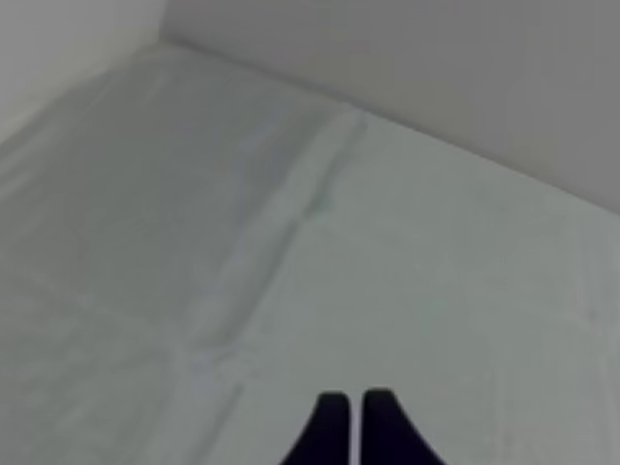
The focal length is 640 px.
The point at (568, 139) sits 605 millimetres from the camera.
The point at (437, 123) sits 641 millimetres from the camera.
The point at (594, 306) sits 476 millimetres from the camera.
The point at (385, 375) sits 373 millimetres from the camera.
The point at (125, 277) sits 395 millimetres from the camera.
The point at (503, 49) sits 590 millimetres from the camera.
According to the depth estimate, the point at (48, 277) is 379 millimetres from the camera.
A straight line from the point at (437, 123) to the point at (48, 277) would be 421 millimetres long.
